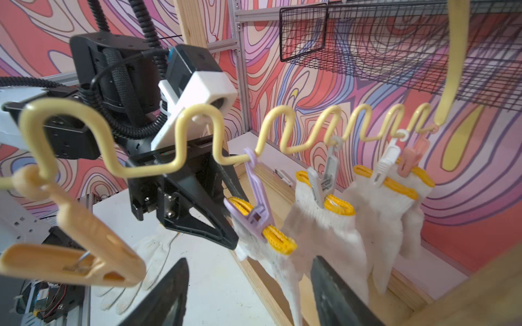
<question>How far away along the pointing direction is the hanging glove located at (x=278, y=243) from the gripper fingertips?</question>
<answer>1.6 inches</answer>
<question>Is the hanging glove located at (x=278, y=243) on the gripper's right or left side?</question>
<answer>right</answer>
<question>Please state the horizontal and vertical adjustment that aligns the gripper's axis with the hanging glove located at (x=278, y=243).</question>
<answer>0.8 inches to the right, 1.2 inches down</answer>
